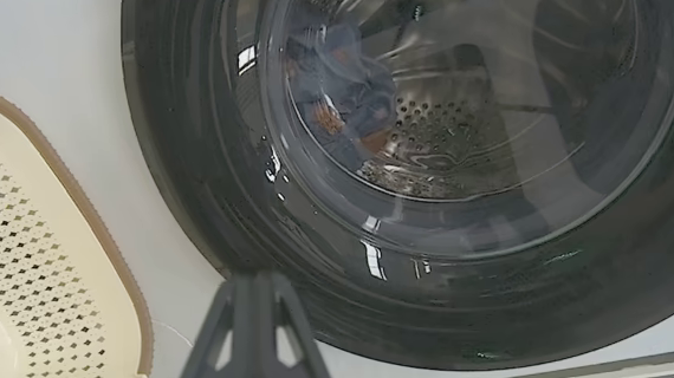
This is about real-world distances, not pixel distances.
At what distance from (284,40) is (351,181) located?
13.4 cm

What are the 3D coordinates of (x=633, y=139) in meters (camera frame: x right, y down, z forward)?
(0.206, -0.035, 0.436)

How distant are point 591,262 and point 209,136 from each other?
301mm

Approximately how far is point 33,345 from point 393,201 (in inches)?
14.20

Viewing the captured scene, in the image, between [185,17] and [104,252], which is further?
[104,252]

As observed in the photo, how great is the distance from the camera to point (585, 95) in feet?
1.466

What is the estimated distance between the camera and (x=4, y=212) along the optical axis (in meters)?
0.474

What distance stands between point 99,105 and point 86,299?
0.181 metres

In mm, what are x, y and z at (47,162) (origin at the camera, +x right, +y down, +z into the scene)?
(-241, -22, 454)

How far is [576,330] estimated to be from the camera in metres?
0.465

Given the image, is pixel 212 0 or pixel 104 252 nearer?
pixel 212 0

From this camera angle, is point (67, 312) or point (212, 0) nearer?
point (212, 0)

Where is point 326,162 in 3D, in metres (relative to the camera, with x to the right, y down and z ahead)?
(-0.012, -0.022, 0.496)

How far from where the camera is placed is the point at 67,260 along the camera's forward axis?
0.496 metres

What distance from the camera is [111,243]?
493 millimetres

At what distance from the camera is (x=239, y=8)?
401 mm

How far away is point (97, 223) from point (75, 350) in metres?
0.126

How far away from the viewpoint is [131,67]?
405mm

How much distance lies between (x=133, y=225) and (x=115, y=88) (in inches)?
5.16

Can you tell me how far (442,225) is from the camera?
49.8cm

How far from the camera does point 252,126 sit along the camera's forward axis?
1.457ft
